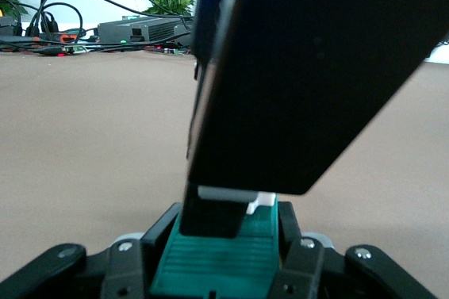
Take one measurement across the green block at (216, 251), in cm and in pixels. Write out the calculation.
Physical size ≈ 4.3 cm
Edge pixels: (164, 251), (278, 251)
Size in the image = 278 − 164 = 114 px
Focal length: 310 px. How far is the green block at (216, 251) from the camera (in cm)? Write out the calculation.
Distance = focal length × physical size / size in the image = 310 × 4.3 / 114 = 11.7 cm
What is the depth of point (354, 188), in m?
0.208
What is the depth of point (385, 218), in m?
0.180
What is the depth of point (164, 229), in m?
0.128
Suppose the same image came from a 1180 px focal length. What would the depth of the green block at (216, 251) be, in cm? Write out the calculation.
Distance = focal length × physical size / size in the image = 1180 × 4.3 / 114 = 44.5 cm
